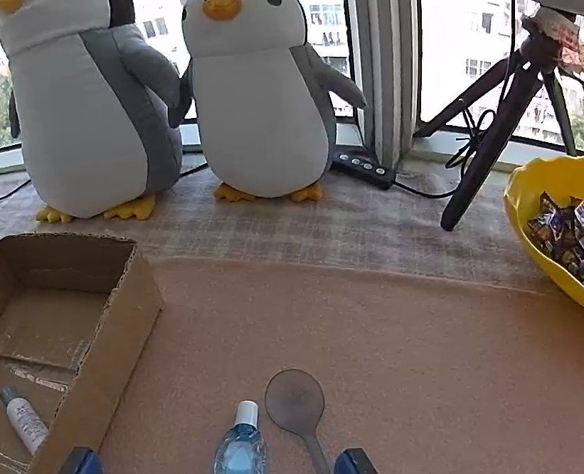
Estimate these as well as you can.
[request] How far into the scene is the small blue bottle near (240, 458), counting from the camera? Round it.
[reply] 22 cm.
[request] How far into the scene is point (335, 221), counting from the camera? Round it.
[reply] 39 cm.
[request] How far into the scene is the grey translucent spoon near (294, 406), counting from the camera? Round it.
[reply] 25 cm.
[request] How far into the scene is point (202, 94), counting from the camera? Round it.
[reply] 37 cm.
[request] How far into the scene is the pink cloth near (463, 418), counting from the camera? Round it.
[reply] 24 cm.
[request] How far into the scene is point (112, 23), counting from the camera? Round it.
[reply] 35 cm.
